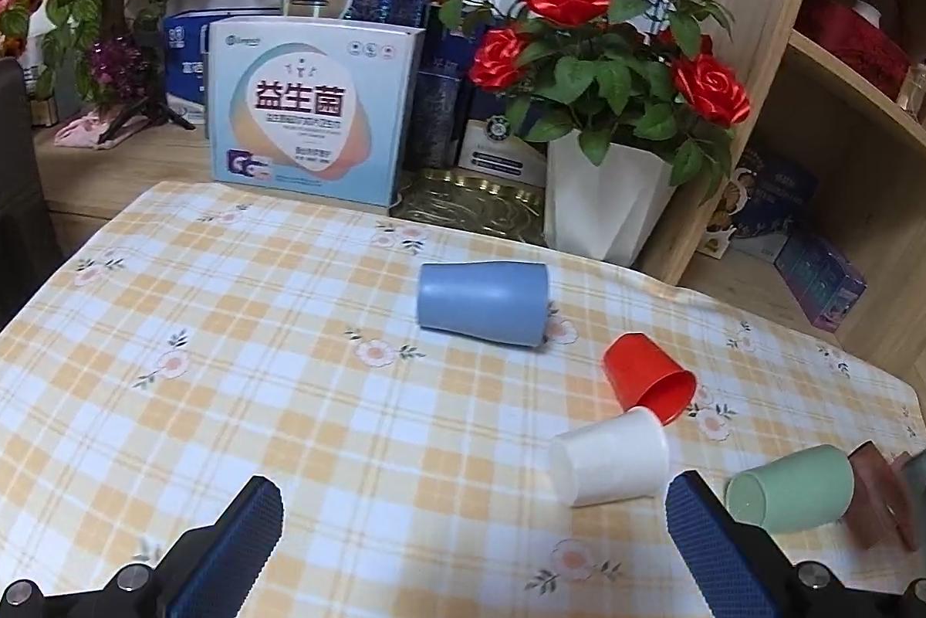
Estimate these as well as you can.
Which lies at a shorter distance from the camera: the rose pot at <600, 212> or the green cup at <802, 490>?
the green cup
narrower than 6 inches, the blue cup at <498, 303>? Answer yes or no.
yes
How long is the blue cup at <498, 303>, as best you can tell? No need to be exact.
4 inches
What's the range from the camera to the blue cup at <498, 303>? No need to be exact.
15 inches
